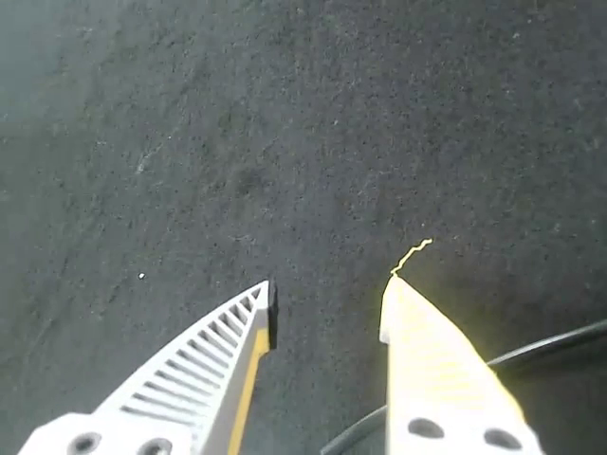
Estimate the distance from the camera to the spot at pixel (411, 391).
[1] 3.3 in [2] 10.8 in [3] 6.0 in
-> 1
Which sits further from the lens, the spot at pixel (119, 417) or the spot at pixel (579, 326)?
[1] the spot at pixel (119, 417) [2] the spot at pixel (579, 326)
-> 2
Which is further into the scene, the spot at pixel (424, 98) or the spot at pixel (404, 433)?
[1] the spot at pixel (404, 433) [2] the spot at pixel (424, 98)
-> 2
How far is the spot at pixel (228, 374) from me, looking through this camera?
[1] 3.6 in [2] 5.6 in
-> 1
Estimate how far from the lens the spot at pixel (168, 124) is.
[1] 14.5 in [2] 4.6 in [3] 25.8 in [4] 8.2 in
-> 4
